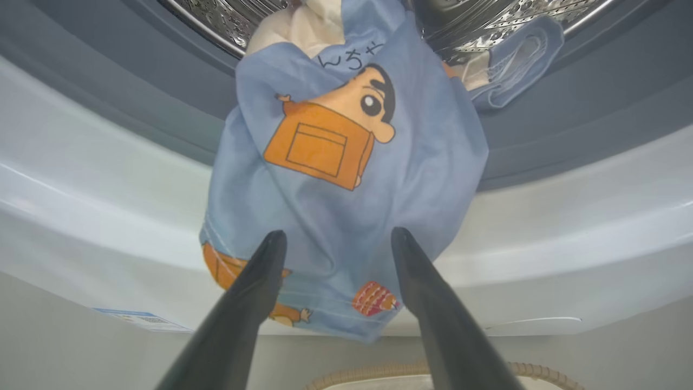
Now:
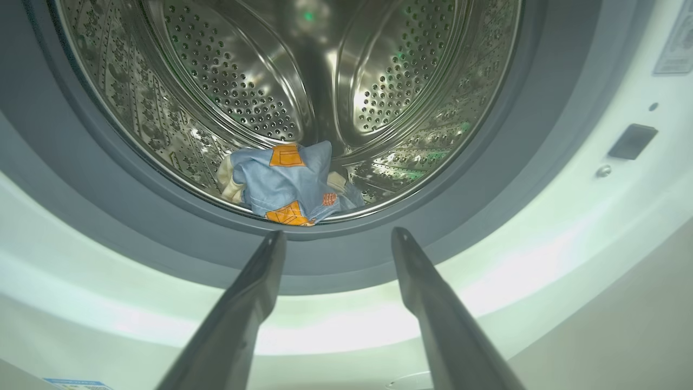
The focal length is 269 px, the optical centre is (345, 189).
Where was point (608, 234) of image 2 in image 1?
out of view
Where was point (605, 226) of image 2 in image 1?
out of view
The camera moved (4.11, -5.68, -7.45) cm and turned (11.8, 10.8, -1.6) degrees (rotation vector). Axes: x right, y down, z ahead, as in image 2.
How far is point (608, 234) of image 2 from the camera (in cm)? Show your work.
Same point in image 1: out of view, so can't triangulate
Depth by eye ~ 15.9 cm
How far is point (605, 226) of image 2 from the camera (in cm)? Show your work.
Same point in image 1: out of view, so can't triangulate
Depth by eye ~ 15.5 cm
